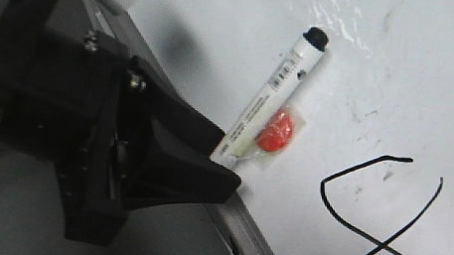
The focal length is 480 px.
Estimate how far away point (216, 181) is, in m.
0.27
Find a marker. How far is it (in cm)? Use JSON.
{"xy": [309, 48], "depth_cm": 27.1}
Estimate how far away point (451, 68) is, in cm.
25.2
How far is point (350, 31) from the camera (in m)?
0.28
